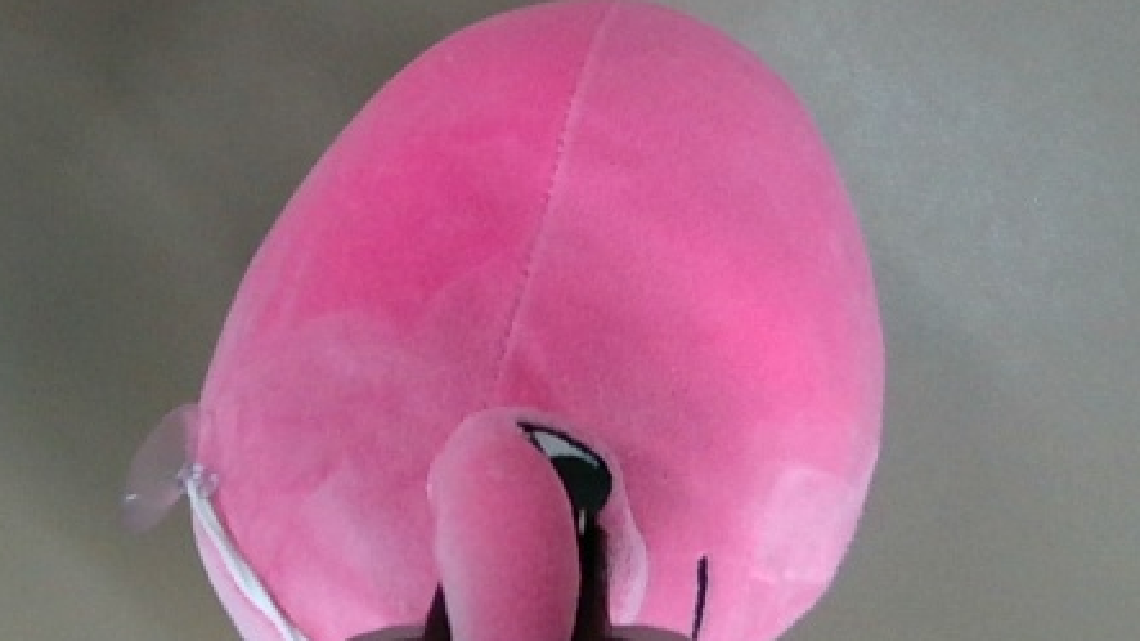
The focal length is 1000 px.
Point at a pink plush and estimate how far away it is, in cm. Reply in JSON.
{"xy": [580, 230], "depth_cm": 19.2}
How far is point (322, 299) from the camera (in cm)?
19.5
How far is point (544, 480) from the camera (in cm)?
14.7
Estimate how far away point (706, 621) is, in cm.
18.3
